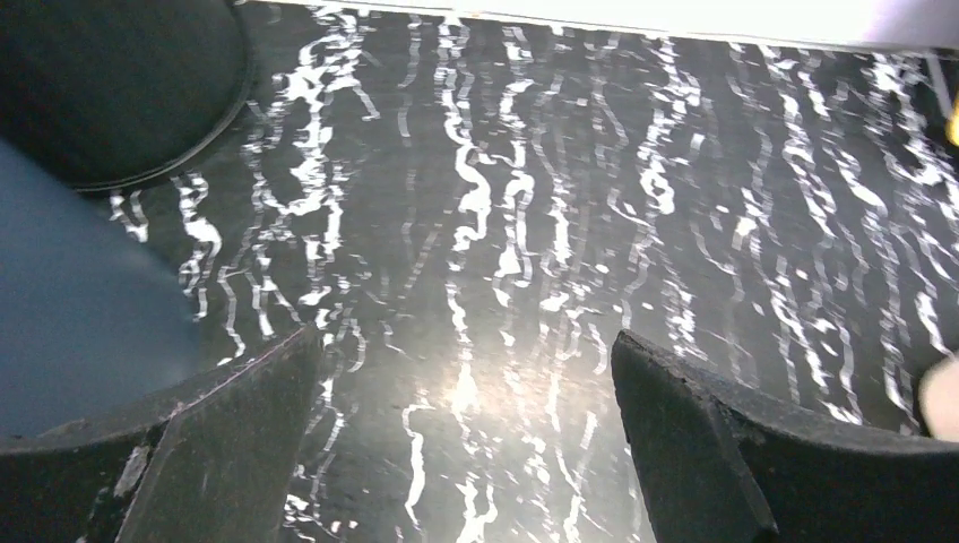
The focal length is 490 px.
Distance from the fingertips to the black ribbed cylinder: 309 mm.
